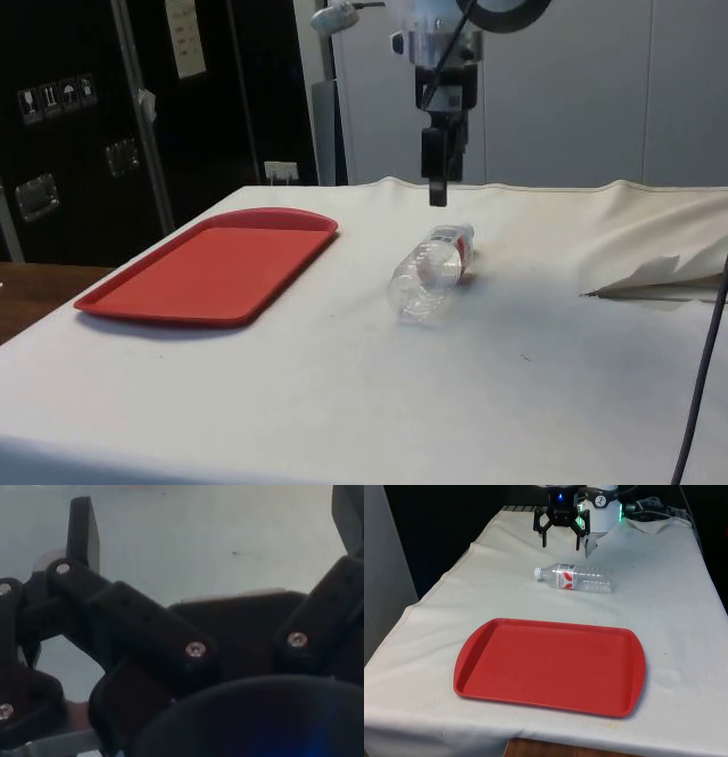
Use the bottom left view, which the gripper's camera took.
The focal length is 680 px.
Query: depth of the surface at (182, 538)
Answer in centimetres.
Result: 39.3 centimetres from the camera.
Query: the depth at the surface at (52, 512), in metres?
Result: That's 0.372 metres.
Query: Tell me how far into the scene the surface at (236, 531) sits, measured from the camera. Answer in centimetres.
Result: Depth: 39.5 centimetres.
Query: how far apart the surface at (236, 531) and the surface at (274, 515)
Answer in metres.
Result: 0.023 metres or so.
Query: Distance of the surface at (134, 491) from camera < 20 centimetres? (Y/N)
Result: N
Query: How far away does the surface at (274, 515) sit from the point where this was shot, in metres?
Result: Maybe 0.391 metres.
